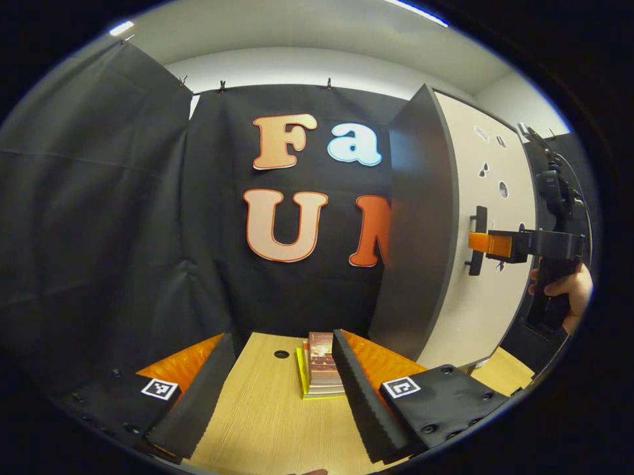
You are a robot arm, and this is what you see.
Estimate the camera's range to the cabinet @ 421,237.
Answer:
489 millimeters
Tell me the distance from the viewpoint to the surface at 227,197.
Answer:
840 millimeters
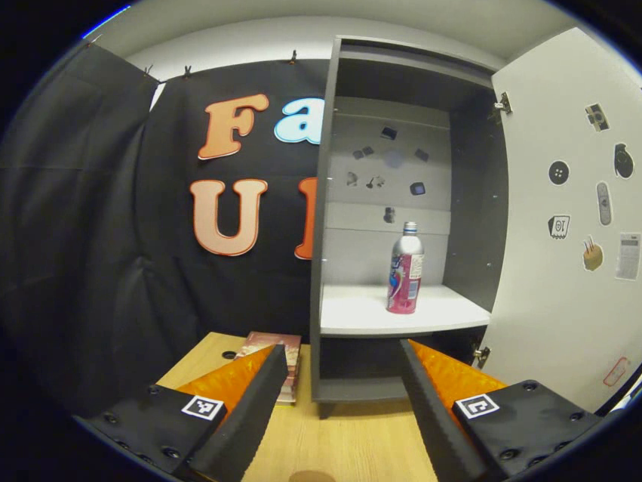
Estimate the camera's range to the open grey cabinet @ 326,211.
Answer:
385 millimeters
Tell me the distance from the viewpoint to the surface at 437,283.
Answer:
677 millimeters
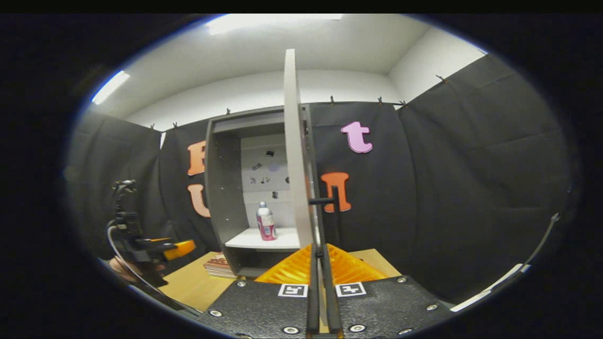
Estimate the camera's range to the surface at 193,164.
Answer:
660 millimeters
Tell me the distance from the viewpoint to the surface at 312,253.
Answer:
111 millimeters
